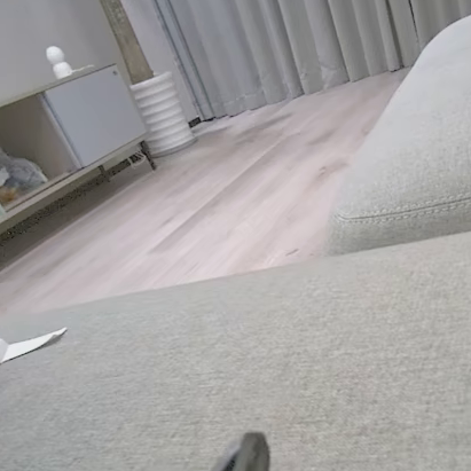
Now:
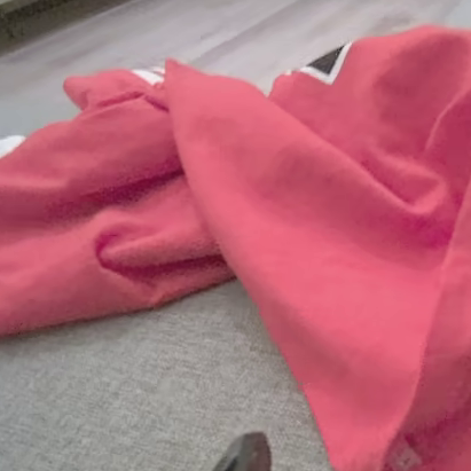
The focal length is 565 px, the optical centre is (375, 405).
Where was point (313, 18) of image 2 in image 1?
[260, 183]
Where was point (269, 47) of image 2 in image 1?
[224, 217]
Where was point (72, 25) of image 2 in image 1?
[49, 238]
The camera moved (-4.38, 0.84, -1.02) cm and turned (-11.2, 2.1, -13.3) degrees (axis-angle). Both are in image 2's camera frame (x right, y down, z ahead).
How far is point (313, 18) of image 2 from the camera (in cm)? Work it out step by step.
In image 1: (260, 183)
Lens distortion: too large to triangulate
Estimated depth ≈ 180.7 cm
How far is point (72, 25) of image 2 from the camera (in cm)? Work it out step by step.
In image 1: (49, 238)
Lens distortion: too large to triangulate
Estimated depth ≈ 200.5 cm
